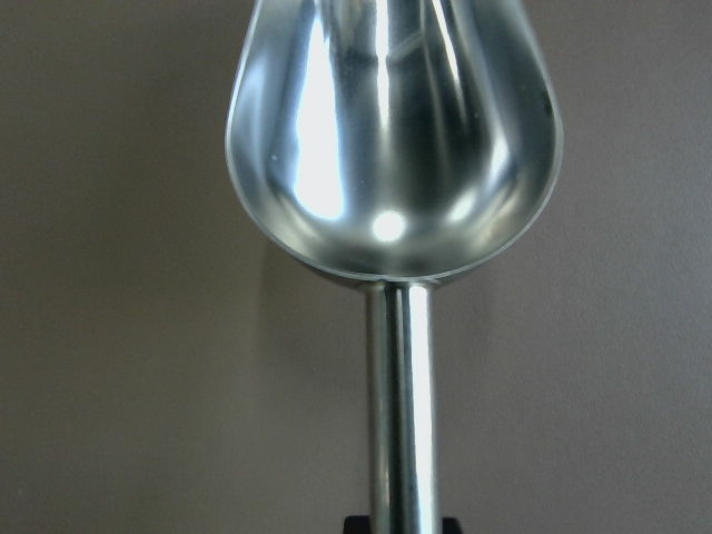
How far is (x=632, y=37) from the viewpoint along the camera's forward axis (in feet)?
0.705

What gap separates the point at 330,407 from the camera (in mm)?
213

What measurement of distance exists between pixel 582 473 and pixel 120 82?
259 millimetres

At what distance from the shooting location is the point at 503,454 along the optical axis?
20.5 cm

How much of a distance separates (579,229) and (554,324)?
0.040m

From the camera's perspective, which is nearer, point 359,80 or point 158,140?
point 359,80

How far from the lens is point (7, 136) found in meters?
0.239

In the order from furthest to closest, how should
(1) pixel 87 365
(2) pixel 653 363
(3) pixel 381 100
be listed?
1. (1) pixel 87 365
2. (2) pixel 653 363
3. (3) pixel 381 100

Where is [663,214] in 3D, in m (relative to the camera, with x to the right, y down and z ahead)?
(0.124, -0.021, 0.208)

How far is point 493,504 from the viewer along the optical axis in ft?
0.667

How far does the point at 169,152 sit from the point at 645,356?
0.715 ft

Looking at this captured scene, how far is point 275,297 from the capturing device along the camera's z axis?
22.0cm

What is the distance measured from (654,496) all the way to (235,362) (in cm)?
17.5

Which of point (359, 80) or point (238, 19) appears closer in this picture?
point (359, 80)

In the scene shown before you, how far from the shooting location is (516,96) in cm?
15.7

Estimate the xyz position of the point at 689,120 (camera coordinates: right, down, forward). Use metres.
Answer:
(0.136, -0.059, 0.210)

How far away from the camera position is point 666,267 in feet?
0.674

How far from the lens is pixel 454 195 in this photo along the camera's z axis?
147 millimetres

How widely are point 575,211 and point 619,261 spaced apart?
0.086 ft

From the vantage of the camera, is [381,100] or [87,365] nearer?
[381,100]

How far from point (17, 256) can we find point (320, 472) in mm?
167

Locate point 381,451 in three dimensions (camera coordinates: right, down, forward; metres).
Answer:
(0.005, 0.039, 0.107)

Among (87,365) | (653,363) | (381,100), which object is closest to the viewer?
(381,100)
